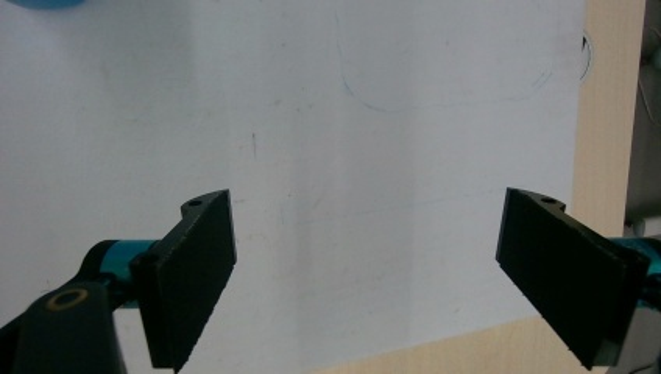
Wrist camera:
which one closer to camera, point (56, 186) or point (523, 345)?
point (56, 186)
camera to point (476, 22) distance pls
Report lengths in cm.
24.6 cm
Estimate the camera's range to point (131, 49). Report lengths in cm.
19.9 cm
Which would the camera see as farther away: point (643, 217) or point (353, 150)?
point (643, 217)
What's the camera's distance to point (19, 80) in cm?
18.9 cm
